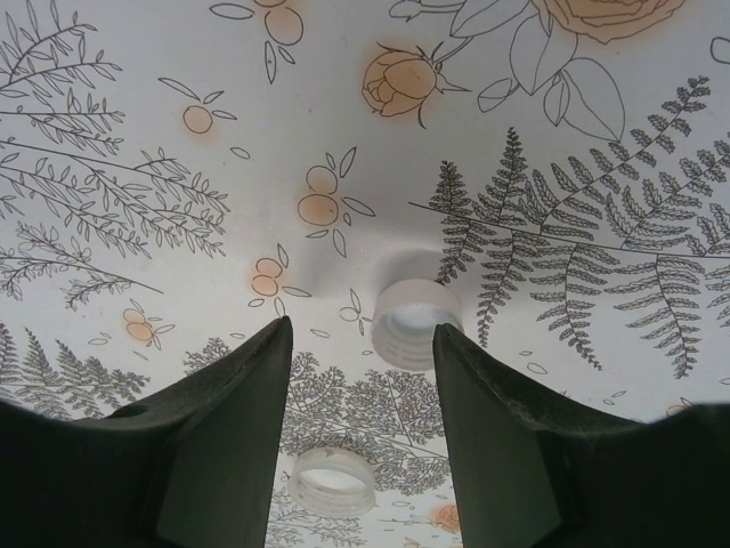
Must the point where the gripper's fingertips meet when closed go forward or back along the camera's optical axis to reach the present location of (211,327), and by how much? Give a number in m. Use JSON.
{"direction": "forward", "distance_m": 0.024}

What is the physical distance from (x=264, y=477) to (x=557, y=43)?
0.417 ft

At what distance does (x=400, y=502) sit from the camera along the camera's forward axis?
227 mm

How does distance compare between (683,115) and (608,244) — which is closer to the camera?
(683,115)

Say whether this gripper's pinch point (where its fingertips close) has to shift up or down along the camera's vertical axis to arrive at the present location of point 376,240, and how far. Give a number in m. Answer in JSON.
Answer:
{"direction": "up", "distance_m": 0.029}

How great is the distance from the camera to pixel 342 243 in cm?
14.6

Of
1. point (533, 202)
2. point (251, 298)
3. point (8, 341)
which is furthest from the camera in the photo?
point (8, 341)

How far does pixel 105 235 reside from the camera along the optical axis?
15.4 centimetres

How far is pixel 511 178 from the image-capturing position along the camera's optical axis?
12.8 centimetres

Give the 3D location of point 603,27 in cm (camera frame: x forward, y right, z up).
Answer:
(10.5, 5.6, 5.8)

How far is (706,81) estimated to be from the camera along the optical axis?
0.357ft

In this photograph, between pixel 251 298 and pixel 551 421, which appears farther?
pixel 251 298

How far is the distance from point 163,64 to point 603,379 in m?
0.179

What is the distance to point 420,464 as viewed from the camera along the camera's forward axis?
0.207m

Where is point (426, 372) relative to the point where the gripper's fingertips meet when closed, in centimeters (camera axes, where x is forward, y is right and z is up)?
(2.5, 2.5, -2.0)

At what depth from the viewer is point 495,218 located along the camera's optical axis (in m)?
0.135

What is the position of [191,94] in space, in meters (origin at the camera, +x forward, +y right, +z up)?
(0.124, -0.049, 0.050)

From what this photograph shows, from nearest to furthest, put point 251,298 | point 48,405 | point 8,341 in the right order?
point 251,298 < point 8,341 < point 48,405

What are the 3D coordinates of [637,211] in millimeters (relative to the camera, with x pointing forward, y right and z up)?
(129, 78, 18)

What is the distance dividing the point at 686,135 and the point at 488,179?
51mm

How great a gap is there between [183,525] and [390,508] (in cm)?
18.8

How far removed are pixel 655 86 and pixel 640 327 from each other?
0.260 feet

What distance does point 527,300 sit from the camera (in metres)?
0.150

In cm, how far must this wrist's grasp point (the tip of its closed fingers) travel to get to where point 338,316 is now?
1.7

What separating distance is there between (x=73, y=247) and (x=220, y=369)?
9.9 centimetres

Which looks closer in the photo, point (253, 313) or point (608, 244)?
point (608, 244)

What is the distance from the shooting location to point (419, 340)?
0.162 metres
